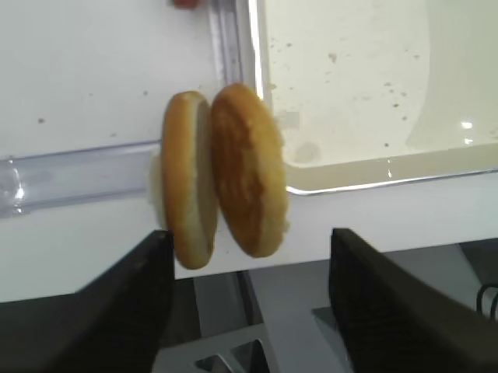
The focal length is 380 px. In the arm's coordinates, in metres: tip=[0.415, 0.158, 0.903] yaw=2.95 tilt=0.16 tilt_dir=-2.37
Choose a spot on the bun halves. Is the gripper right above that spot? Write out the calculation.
Bun halves: pixel (222, 175)
Where the gripper would land: (238, 194)
Offset right in the picture ≈ -0.007 m
Offset up in the picture ≈ 0.003 m
Picture right, in the arm's axes = (cos(yaw), sin(yaw)) = (cos(2.95), sin(2.95)) = (-0.982, 0.190)
Picture up, in the arm's axes = (-sin(yaw), cos(yaw)) = (-0.190, -0.982)
Move = offset right × picture right + offset up × picture up = -0.007 × (-0.982, 0.190) + 0.003 × (-0.190, -0.982) = (0.006, -0.004) m
Goal = tip + move = (0.415, 0.158) + (0.006, -0.004) = (0.421, 0.154) m
Distance to move = √(0.006² + (-0.004)²) = 0.007 m
Lined up (within 0.02 m)? 0.007 < 0.02, so yes
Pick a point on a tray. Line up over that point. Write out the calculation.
Tray: pixel (350, 166)
Where the gripper would land: (238, 194)
Offset right in the picture ≈ 0.078 m
Offset up in the picture ≈ -0.002 m
Picture right, in the arm's axes = (cos(yaw), sin(yaw)) = (cos(2.95), sin(2.95)) = (-0.982, 0.190)
Picture up, in the arm's axes = (-sin(yaw), cos(yaw)) = (-0.190, -0.982)
Move = offset right × picture right + offset up × picture up = 0.078 × (-0.982, 0.190) + (-0.002) × (-0.190, -0.982) = (-0.076, 0.017) m
Goal = tip + move = (0.415, 0.158) + (-0.076, 0.017) = (0.339, 0.175) m
Distance to move = √((-0.076)² + 0.017²) = 0.078 m
Lined up before moving (within 0.02 m)? 0.078 ≥ 0.02, so no
